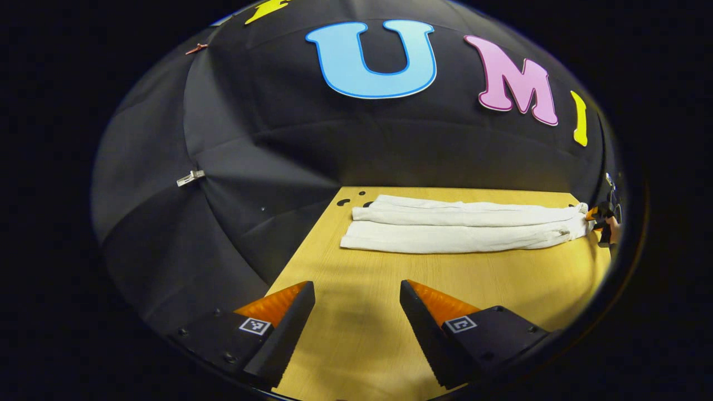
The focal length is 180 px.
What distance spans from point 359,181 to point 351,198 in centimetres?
7.5

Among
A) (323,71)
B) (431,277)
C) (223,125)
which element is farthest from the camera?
(223,125)

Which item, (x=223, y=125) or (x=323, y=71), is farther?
(x=223, y=125)

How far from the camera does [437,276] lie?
27.6 centimetres

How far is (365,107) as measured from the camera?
0.40 metres

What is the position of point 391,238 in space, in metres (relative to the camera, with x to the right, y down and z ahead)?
(0.080, 0.087, 0.390)

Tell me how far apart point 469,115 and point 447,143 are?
0.12 m

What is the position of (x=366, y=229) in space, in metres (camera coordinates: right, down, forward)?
(0.026, 0.070, 0.429)

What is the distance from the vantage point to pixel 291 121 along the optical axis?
1.525 feet

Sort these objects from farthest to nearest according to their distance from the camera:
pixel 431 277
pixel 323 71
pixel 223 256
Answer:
pixel 223 256 → pixel 323 71 → pixel 431 277

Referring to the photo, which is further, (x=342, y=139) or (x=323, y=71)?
(x=342, y=139)

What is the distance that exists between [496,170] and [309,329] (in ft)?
2.22

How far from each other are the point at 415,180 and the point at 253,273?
0.80m

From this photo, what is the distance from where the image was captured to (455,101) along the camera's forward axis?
1.080 ft

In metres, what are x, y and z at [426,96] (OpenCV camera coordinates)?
(0.177, -0.306, 0.343)

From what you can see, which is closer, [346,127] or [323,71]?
[323,71]

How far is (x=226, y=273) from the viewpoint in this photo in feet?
1.73

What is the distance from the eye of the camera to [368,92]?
1.201ft

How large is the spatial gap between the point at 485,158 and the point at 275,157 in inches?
27.11

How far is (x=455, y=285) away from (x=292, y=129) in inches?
24.16

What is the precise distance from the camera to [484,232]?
0.34 meters

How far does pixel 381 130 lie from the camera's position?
0.45 m

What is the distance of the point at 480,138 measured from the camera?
0.38 meters
